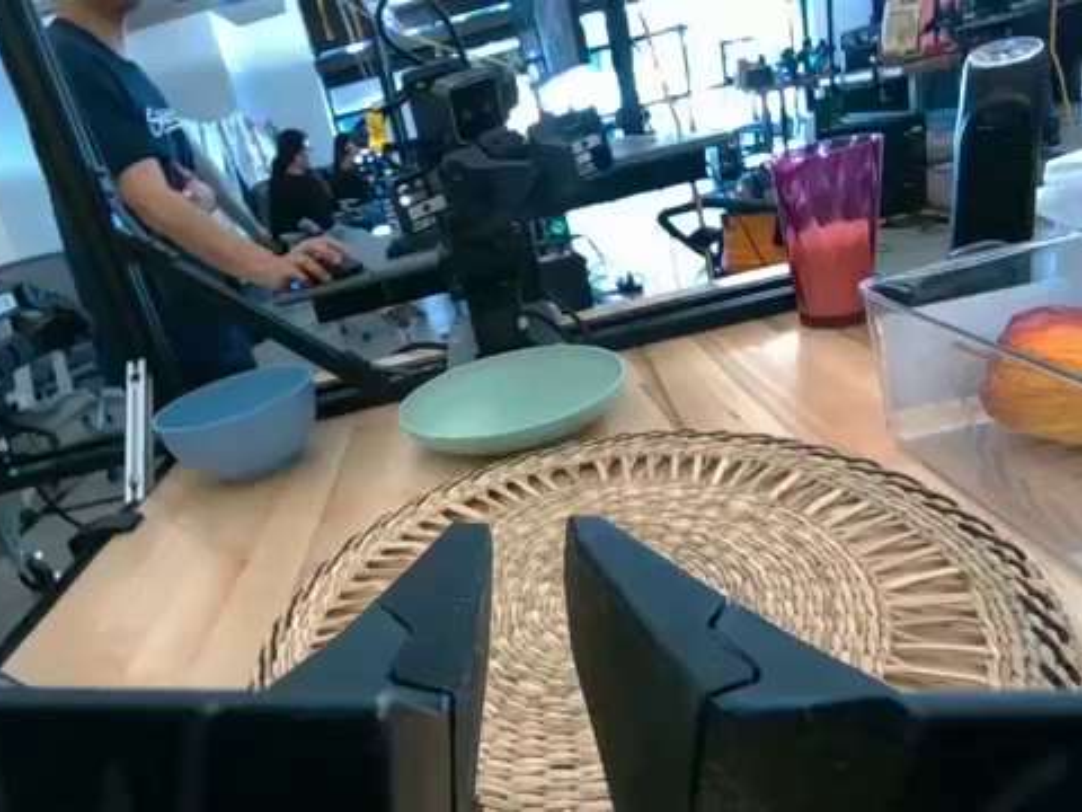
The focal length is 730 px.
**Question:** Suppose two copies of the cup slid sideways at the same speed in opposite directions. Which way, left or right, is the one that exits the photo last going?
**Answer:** left

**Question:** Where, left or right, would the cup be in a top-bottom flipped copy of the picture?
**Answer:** right

